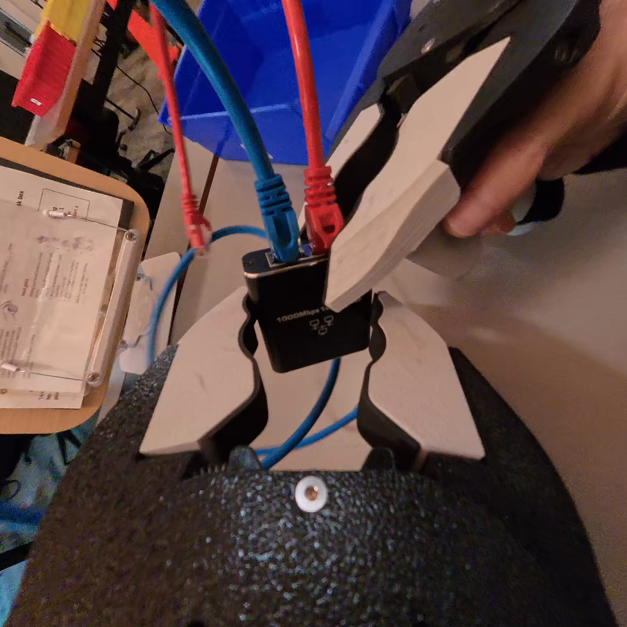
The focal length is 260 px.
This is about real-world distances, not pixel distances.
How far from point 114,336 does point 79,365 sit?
5.0cm

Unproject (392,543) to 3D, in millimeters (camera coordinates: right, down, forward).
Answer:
(13, 38, 43)

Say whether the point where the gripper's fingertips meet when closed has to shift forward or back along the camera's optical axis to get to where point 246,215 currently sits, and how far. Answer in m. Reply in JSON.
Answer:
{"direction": "forward", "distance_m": 0.252}

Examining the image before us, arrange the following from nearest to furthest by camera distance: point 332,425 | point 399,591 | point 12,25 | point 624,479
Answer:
point 399,591 → point 624,479 → point 332,425 → point 12,25

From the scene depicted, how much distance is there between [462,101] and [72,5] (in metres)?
2.061

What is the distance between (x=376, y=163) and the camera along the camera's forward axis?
0.120m

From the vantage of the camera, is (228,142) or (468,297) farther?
(228,142)

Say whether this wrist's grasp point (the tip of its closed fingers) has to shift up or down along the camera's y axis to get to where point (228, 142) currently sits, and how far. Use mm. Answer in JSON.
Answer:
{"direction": "up", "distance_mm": 226}

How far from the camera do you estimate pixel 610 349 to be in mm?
167

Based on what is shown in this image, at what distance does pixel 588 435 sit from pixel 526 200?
151 millimetres

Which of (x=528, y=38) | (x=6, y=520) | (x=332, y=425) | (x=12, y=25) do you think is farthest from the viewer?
(x=12, y=25)

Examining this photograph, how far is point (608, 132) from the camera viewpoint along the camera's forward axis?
10.5 centimetres

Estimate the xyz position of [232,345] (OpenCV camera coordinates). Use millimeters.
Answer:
(-27, 11, 89)

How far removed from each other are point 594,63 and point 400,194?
74 mm

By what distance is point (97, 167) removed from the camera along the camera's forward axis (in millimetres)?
1470

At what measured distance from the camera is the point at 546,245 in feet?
0.638

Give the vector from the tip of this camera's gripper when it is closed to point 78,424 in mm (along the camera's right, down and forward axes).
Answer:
(-305, 154, 198)

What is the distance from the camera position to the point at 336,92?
0.338 m

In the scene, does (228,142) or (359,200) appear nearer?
(359,200)

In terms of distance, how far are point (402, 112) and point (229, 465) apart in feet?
0.503

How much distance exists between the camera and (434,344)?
0.090m

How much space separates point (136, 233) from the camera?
0.359 m

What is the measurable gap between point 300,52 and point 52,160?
1.416 ft

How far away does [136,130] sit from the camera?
283.2cm

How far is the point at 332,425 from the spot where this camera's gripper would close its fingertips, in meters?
0.166

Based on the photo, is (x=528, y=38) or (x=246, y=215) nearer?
(x=528, y=38)

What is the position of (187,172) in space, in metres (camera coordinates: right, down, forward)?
(-0.093, -0.104, 0.194)
